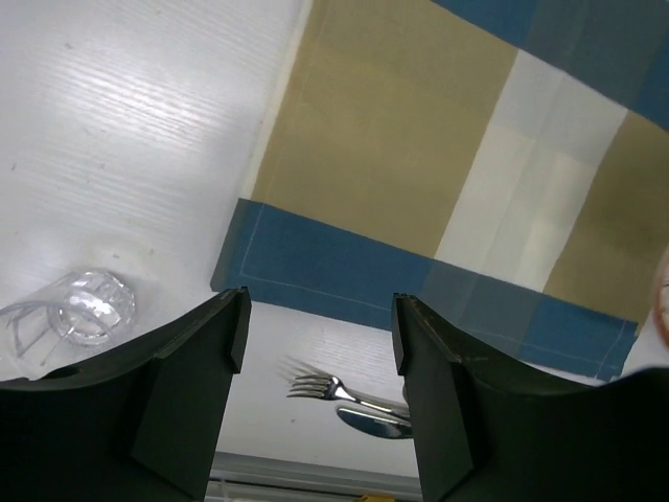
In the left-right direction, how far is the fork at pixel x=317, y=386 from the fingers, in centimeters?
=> 1.1 cm left
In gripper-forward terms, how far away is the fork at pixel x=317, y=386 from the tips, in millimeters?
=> 70 mm
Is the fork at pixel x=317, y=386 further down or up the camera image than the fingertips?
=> down
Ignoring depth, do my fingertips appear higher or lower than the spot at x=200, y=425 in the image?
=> higher
